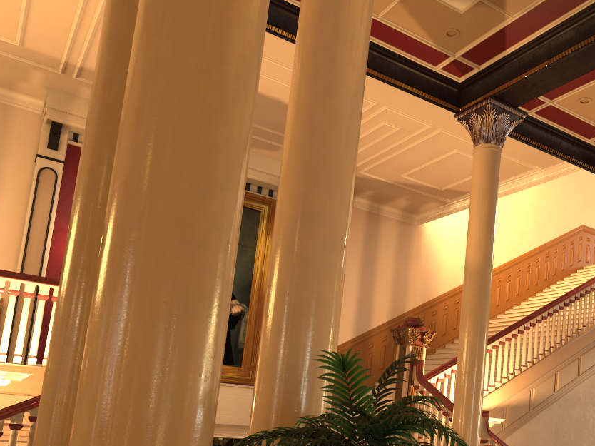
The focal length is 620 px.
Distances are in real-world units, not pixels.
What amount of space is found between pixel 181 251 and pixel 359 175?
10.5 meters

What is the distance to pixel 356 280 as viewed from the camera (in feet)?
41.6

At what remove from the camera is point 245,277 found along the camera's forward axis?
11.3 metres

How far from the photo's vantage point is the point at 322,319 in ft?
8.69

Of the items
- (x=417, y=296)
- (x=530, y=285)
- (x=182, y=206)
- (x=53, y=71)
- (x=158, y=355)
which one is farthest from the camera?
(x=530, y=285)

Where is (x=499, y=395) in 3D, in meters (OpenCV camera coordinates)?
(3.06, 2.56, 8.85)

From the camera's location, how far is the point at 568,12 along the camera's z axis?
6662mm

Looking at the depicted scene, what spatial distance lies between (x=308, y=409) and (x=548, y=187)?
1496 cm

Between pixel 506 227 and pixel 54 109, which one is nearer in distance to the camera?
pixel 54 109

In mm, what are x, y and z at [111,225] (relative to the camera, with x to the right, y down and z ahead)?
(-462, 13, 1632)

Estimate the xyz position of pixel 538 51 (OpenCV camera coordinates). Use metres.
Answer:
(2.70, -1.92, 7.19)

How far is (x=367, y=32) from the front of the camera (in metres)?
3.13

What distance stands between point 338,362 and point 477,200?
6.25 metres

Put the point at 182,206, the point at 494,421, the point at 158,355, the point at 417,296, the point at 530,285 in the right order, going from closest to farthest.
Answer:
1. the point at 158,355
2. the point at 182,206
3. the point at 494,421
4. the point at 417,296
5. the point at 530,285

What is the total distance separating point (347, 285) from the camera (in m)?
12.5

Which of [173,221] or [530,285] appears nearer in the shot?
[173,221]

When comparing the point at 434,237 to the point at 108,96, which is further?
the point at 434,237

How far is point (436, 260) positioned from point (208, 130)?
41.2 ft

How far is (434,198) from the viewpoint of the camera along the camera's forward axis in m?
12.5

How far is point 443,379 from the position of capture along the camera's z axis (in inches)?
332

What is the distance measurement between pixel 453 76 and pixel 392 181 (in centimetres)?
403

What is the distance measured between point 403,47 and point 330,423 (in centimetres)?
629

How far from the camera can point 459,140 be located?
999 centimetres
